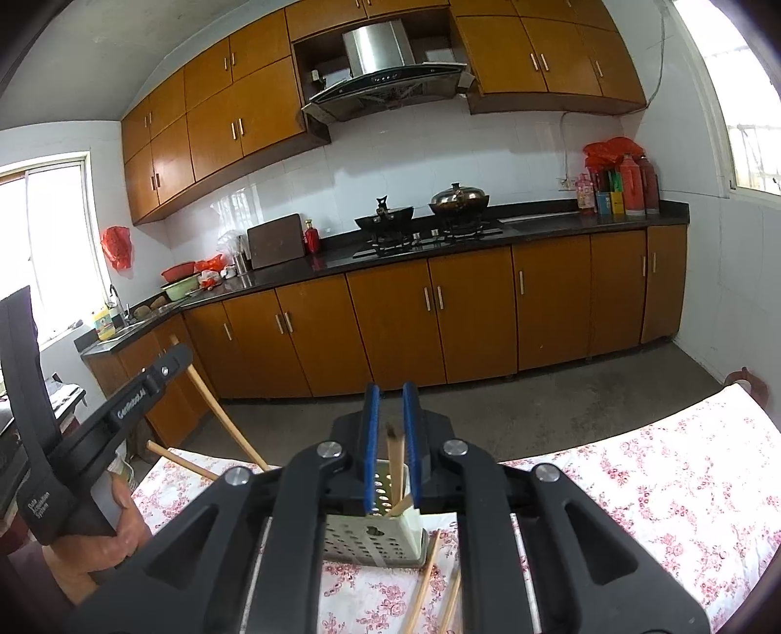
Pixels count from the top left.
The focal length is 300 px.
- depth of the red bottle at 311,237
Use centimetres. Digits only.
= 176
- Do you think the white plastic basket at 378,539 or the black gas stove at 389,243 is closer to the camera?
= white plastic basket
